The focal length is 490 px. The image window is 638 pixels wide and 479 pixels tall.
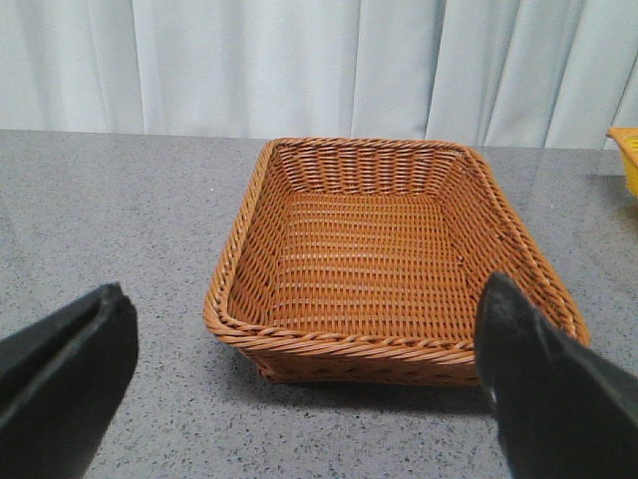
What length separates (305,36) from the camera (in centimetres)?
68.9

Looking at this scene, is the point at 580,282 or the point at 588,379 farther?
the point at 580,282

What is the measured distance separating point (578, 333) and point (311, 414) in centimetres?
17.6

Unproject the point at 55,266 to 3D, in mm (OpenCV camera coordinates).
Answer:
(-244, 46, 456)

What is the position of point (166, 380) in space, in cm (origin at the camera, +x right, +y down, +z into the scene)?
(-10.7, 11.4, 34.4)

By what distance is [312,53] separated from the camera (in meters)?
0.70

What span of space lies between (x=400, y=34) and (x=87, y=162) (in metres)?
0.46

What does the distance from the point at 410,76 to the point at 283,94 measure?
18.7 centimetres

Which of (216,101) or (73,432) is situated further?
(216,101)

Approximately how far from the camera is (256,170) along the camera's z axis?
50.5 cm

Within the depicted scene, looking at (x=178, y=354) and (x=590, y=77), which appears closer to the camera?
(x=178, y=354)

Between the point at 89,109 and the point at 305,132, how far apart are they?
0.32 m

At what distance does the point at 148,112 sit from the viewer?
28.88 inches

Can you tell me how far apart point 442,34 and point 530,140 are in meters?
0.23

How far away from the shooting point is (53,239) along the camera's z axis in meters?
0.50

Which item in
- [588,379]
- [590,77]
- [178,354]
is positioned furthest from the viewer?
[590,77]

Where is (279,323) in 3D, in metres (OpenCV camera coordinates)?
(-0.031, 0.083, 0.380)

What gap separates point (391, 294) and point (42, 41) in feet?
1.98

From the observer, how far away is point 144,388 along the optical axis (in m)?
0.34

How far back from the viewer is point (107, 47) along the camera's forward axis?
68.3cm

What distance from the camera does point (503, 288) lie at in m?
0.10

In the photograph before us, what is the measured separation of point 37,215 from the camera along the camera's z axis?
1.767 ft

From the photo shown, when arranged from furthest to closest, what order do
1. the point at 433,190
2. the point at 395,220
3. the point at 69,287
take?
the point at 433,190 → the point at 395,220 → the point at 69,287
